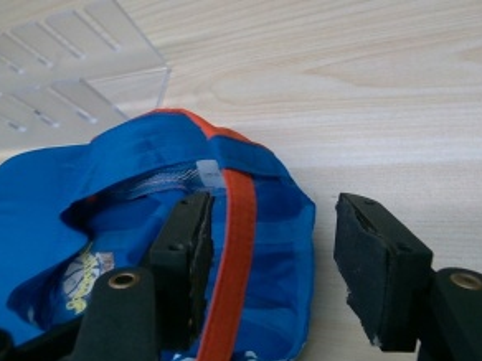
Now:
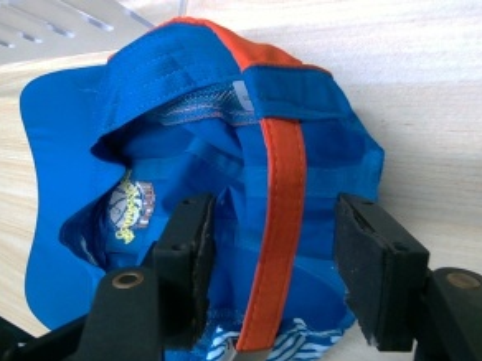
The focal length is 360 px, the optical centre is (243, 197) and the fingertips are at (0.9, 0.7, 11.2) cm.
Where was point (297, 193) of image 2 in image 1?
[250, 227]
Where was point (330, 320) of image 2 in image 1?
[277, 354]
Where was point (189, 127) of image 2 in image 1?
[156, 196]
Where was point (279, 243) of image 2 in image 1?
[235, 266]
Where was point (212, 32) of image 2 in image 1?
[186, 117]
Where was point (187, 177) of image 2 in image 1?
[150, 237]
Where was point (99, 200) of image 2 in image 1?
[56, 269]
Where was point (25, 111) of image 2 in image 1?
out of view
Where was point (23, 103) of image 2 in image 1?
out of view
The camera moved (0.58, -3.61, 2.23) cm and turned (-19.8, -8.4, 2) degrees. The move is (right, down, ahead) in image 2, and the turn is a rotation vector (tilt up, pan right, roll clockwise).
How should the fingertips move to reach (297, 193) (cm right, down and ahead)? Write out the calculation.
Match in image 1: (250, 227)
Lens distortion: small
Without the rotation = (250, 227) rotated by (19.8, 8.4, -2) degrees = (304, 98)
Disparity in y = 98 − 193 = -95 px
Pixels from centre = 98 − 197 = -99 px
Depth = (focal length × move down − pixels from centre × move ahead) / disparity = (360 × (-3.61) − (-99) × 2.23) / (-95) = (-1299.6 − (-220.77)) / (-95) = -1078.83 / (-95) = 11.4 cm
Right of the camera = (x − centre x) × depth / focal length = (297 − 243) × 11.4 / 360 = 1.7 cm
Down from the camera = (y − centre y) × depth / focal length = (193 − 197) × 11.4 / 360 = -0.1 cm
From the fingertips = (right, down, depth) − fingertips = (1.7, -0.1, 11.4) − (0.9, 0.7, 11.2) = (0.8, -0.8, 0.2) cm
Between the fingers? yes
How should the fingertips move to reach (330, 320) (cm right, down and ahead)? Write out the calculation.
Match in image 1: (277, 354)
Lens distortion: small
Without the rotation = (277, 354) rotated by (19.8, 8.4, -2) degrees = (330, 220)
Disparity in y = 220 − 320 = -100 px
Pixels from centre = 220 − 197 = 23 px
Depth = (focal length × move down − pixels from centre × move ahead) / disparity = (360 × (-3.61) − 23 × 2.23) / (-100) = (-1299.6 − 51.29) / (-100) = -1350.89 / (-100) = 13.5 cm
Right of the camera = (x − centre x) × depth / focal length = (330 − 243) × 13.5 / 360 = 3.3 cm
Down from the camera = (y − centre y) × depth / focal length = (320 − 197) × 13.5 / 360 = 4.6 cm
From the fingertips = (right, down, depth) − fingertips = (3.3, 4.6, 13.5) − (0.9, 0.7, 11.2) = (2.4, 3.9, 2.3) cm
Between the fingers? no
